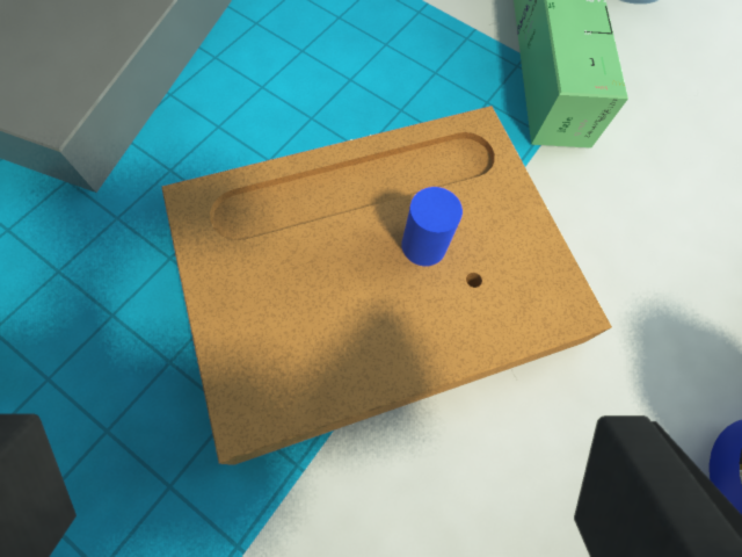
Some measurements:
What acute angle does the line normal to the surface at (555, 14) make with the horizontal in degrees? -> 90
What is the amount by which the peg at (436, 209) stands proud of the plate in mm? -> 27
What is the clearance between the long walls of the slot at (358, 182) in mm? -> 23
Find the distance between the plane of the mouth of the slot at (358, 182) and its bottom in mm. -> 4
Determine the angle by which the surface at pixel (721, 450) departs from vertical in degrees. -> 0
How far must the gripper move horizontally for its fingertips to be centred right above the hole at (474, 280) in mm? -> 84
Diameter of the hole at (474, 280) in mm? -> 6
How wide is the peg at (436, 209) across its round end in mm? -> 17
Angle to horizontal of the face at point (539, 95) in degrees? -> 90
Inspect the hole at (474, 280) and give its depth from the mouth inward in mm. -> 8
